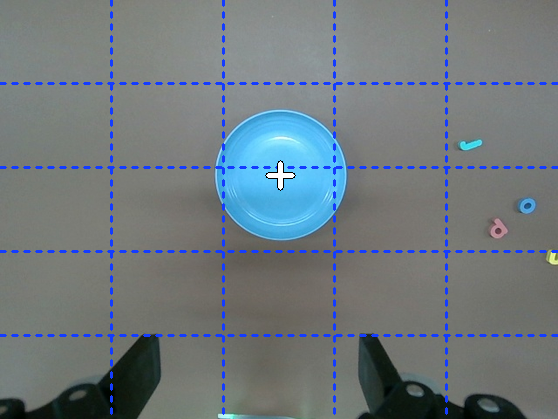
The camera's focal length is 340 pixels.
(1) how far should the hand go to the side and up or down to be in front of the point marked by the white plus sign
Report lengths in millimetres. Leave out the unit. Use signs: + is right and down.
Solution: [+9, -90]
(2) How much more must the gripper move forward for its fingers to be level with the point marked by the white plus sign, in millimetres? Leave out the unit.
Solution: 373
